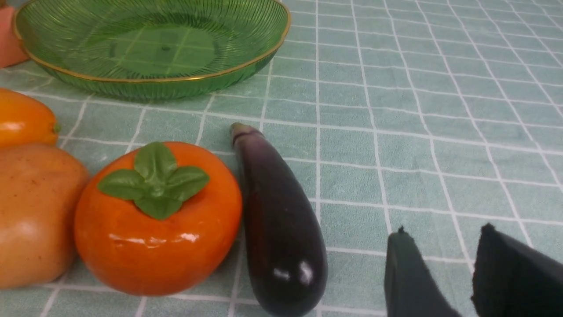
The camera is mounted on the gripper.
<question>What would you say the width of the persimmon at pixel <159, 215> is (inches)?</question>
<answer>Approximately 3.0 inches.</answer>
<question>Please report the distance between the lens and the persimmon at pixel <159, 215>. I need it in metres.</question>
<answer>Its depth is about 0.180 metres.</answer>
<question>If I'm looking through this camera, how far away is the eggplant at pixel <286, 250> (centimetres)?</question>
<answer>I'd say 18.3 centimetres.</answer>
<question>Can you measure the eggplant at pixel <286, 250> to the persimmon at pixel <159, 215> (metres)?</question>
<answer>roughly 0.060 metres</answer>
